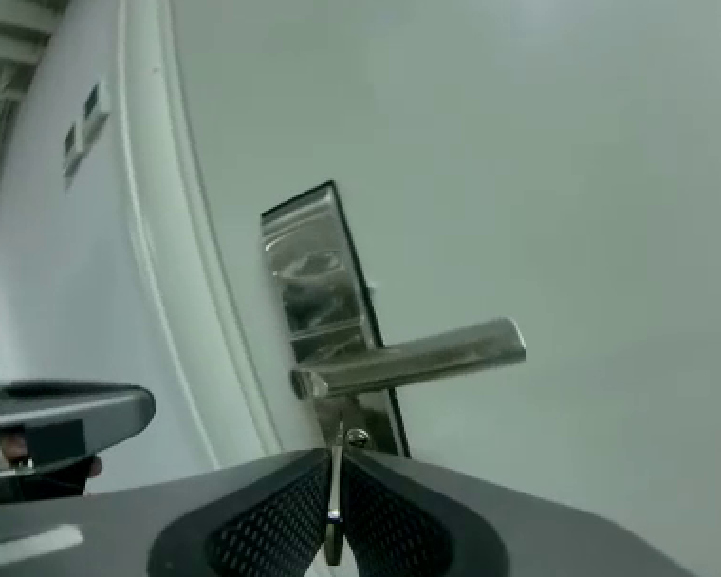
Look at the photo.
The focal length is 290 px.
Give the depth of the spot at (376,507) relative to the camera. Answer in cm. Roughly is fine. 7 cm
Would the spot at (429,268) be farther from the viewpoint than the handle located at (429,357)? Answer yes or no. yes
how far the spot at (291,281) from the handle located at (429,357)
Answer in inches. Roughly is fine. 5 in
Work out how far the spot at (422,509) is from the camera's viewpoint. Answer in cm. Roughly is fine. 6 cm
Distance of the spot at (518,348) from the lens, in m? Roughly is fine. 0.12 m
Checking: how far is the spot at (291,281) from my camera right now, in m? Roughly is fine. 0.21 m
